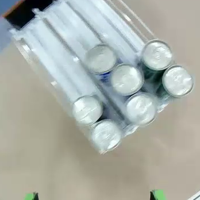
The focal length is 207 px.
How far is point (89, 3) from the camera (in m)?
0.443
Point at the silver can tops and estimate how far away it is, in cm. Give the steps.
Location: (126, 78)
Opposite edges: (116, 67), (136, 92)
Span in pixels = √((136 − 116)² + (92 − 67)²) = 32 px
Physical span ≈ 5.0 cm
Distance from the camera = focal length × physical span ÷ span in pixels = 207 × 5.0 ÷ 32 = 32.3 cm
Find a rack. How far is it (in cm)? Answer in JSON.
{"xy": [61, 52], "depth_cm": 46.5}
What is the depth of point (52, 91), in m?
0.481
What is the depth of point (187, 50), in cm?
42.4
